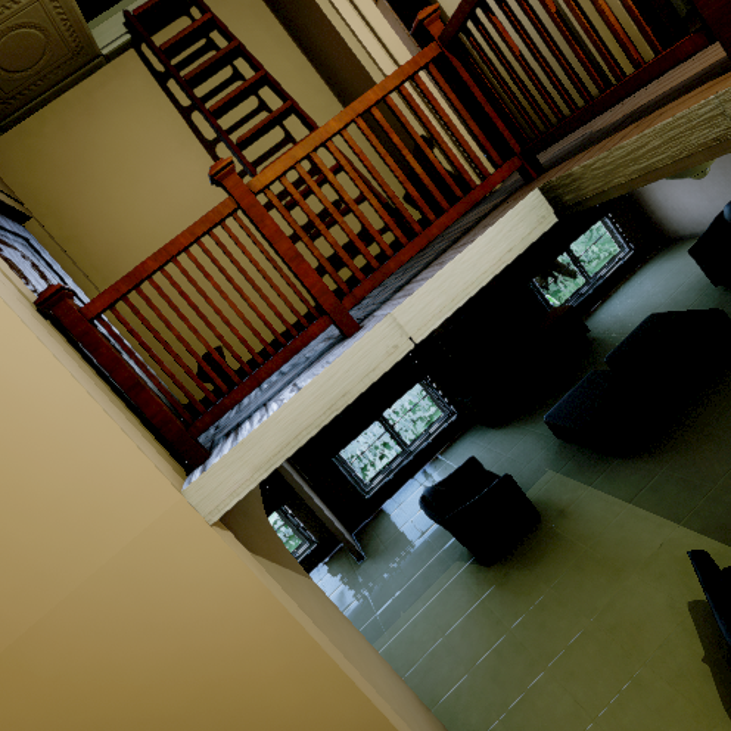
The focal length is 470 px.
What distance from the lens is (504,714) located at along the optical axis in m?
3.72

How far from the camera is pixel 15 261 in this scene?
2.76 meters

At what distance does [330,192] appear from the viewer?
4172 millimetres

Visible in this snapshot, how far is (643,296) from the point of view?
749cm

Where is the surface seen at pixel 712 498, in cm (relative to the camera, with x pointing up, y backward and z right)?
(-105, -404, 277)

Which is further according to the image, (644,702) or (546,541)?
(546,541)

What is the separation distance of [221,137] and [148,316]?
1.56 m

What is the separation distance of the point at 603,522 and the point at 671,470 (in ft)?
2.51

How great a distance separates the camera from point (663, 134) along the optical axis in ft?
5.64

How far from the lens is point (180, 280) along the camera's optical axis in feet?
12.8

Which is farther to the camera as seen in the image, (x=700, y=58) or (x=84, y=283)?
(x=84, y=283)

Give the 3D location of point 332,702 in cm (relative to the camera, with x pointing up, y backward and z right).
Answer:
(-154, -226, -16)

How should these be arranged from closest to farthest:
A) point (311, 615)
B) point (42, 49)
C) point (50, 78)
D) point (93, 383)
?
point (93, 383) → point (311, 615) → point (42, 49) → point (50, 78)

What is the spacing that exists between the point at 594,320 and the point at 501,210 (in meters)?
6.12

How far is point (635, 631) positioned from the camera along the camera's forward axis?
359 centimetres

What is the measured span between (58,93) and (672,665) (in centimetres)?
605

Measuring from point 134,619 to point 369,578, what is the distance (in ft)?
15.1

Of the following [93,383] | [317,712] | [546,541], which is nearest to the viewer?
[93,383]

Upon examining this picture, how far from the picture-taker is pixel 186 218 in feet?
12.7

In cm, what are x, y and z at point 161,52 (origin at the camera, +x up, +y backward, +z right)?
(241, -340, -157)

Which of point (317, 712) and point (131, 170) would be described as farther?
point (131, 170)

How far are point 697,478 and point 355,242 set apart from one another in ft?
12.3

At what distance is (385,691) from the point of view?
2.80 meters
